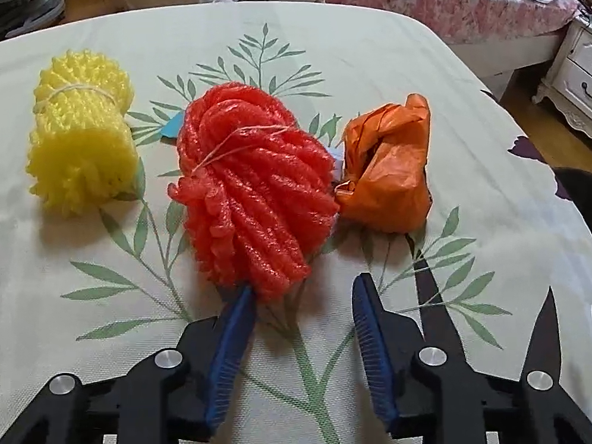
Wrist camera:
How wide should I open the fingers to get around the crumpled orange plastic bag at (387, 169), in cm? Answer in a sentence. To grasp the crumpled orange plastic bag at (387, 169), the gripper must open about 3 cm.
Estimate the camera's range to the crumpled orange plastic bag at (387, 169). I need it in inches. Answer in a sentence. Seen from the camera, the crumpled orange plastic bag at (387, 169) lies at a depth of 5 in.
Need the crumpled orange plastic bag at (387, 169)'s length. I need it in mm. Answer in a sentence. The true length of the crumpled orange plastic bag at (387, 169), not its pixel size, is 54 mm.
